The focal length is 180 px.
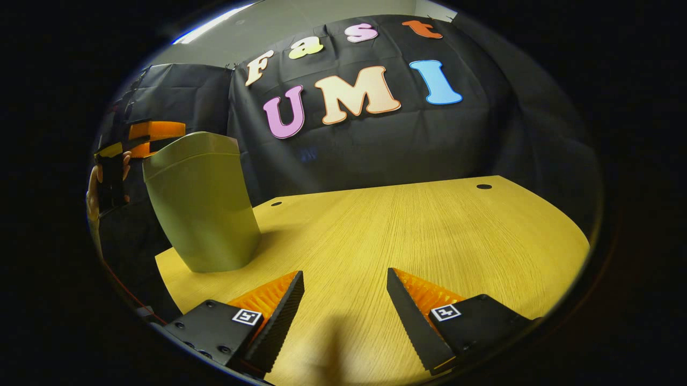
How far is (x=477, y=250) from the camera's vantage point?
19.3cm

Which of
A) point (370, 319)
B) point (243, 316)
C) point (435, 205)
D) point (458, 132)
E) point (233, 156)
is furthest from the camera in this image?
point (458, 132)

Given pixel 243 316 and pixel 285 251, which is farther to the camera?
pixel 285 251

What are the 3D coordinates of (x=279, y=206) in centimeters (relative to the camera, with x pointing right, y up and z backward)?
(-25.5, 1.9, -72.4)

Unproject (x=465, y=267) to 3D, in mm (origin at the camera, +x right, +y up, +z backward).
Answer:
(162, -83, -174)

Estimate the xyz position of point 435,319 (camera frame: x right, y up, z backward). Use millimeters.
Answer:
(48, -63, -62)

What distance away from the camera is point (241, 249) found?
0.962 feet

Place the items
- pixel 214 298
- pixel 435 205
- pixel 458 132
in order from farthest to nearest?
pixel 458 132
pixel 435 205
pixel 214 298

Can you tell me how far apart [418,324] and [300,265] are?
0.231 metres

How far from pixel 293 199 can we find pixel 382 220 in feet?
1.773

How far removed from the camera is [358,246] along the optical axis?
29.2 cm

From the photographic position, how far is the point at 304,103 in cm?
68.0

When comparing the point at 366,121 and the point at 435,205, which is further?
the point at 366,121

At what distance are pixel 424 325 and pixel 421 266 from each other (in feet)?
0.516

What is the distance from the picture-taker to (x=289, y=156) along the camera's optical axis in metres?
0.819

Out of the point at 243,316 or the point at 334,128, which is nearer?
the point at 243,316

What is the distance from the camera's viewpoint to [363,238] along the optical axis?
319mm

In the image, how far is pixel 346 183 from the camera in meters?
0.756

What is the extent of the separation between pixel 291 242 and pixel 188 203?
23.2cm

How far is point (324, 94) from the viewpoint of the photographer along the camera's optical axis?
0.628 meters

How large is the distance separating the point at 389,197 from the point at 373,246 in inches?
11.31

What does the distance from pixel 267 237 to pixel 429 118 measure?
2.310ft

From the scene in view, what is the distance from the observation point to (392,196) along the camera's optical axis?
0.532 m
